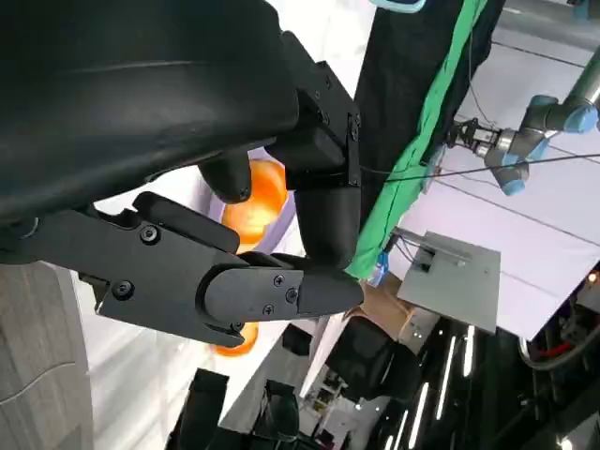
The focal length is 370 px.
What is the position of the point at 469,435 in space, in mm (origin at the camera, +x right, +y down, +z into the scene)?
(2100, 2688, 4672)

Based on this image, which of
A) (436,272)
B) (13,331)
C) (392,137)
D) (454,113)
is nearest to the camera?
(392,137)

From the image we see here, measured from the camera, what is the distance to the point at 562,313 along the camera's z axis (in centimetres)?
437.0

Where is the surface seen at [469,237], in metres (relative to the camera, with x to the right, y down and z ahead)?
(1.004, 0.069, 2.253)

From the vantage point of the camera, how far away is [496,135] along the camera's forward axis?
1.18 metres

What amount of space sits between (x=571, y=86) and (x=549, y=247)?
2.818 feet

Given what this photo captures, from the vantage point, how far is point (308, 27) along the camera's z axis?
0.38m

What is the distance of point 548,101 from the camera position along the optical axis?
108.9cm

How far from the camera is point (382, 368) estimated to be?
2.26 metres

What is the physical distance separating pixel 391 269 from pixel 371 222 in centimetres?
144.4

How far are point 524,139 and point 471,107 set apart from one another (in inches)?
40.16

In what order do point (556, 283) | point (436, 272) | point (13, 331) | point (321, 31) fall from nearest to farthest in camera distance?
1. point (321, 31)
2. point (13, 331)
3. point (436, 272)
4. point (556, 283)

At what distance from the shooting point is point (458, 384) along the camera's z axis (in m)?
5.37

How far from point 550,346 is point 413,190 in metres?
4.27

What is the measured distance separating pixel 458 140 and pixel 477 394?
15.778 feet

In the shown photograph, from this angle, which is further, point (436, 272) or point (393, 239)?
point (393, 239)

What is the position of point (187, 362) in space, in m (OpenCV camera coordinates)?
(-0.139, 0.162, 0.437)

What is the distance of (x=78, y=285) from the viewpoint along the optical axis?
0.777 ft

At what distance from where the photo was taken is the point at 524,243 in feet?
6.97

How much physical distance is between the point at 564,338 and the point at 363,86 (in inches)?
185.99

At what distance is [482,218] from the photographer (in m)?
2.18

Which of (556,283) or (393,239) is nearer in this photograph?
(393,239)
